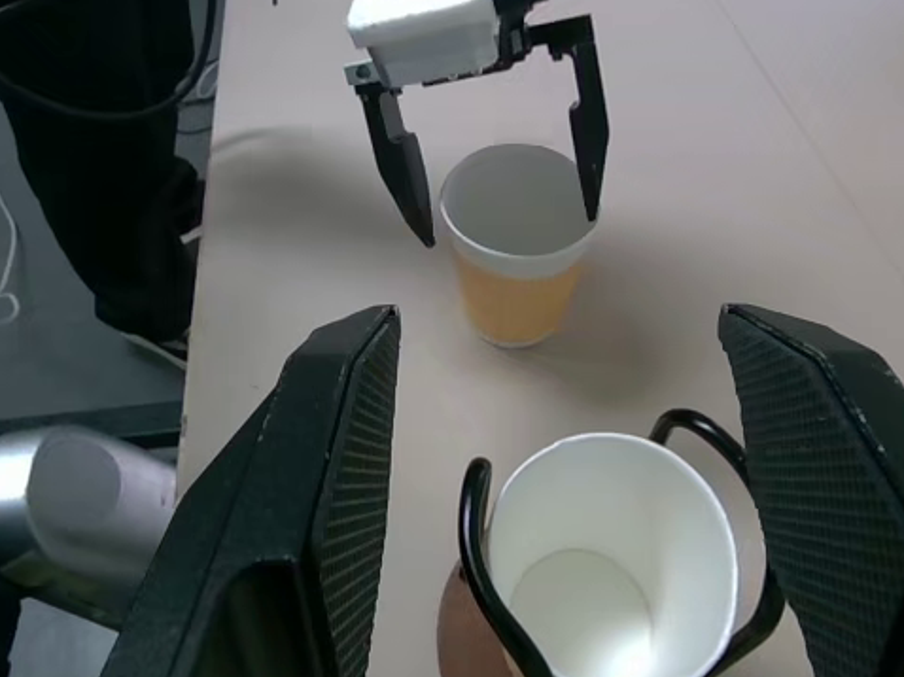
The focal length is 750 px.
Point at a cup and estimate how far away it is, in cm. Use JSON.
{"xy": [528, 292], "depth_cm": 34.2}
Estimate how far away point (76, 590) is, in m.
0.439
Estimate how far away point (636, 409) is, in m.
0.366
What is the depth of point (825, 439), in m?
0.074
